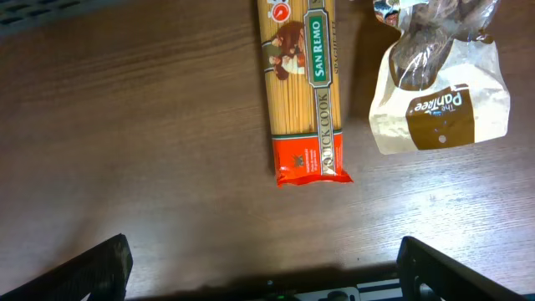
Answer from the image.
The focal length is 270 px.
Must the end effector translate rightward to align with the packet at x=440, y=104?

Yes.

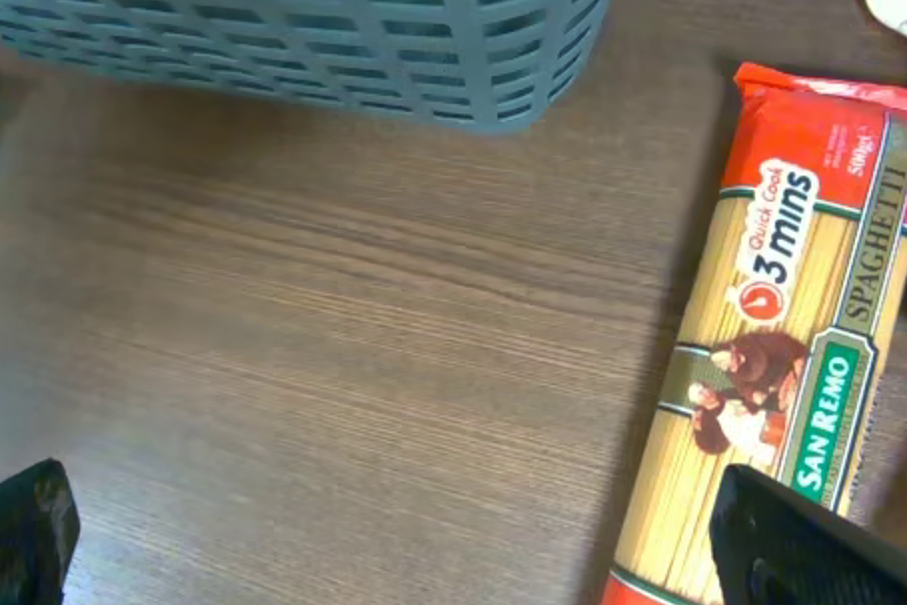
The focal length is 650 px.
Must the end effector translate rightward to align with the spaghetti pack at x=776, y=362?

Yes.

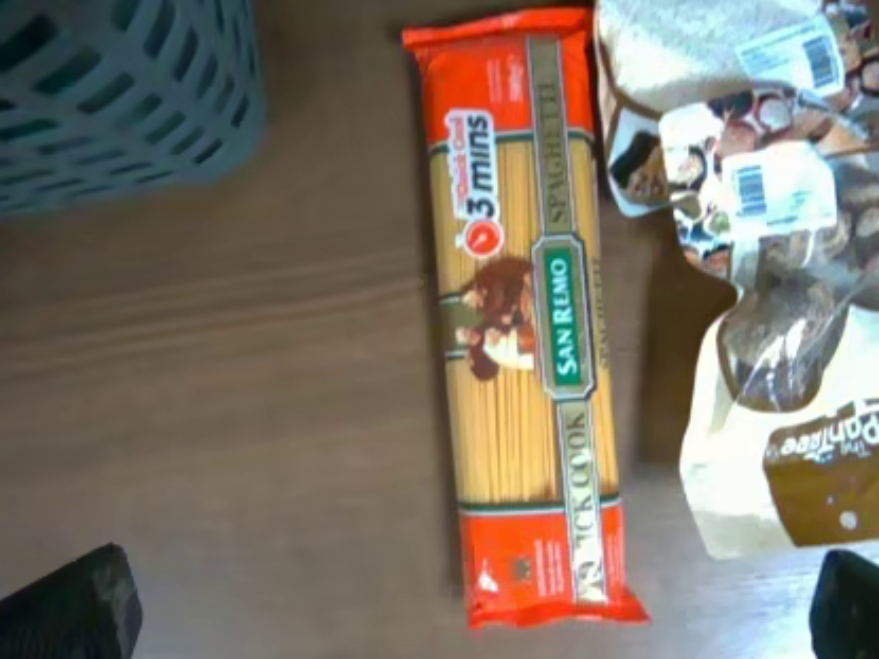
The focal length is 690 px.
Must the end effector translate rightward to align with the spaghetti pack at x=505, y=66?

Yes.

